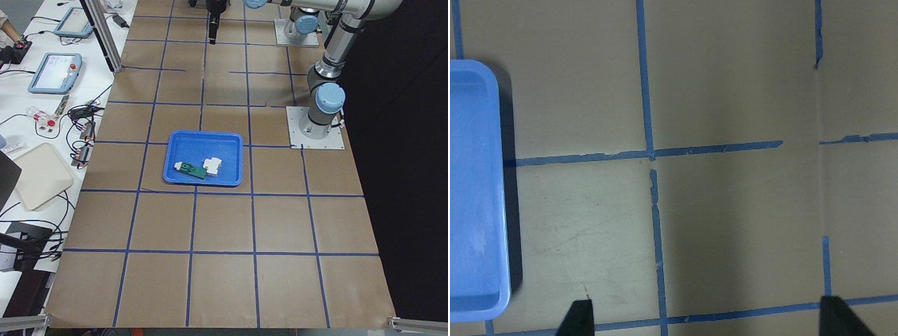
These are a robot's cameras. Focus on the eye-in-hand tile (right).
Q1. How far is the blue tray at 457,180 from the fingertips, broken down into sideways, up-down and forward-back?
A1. Left by 0.302m, up by 0.013m and forward by 0.333m

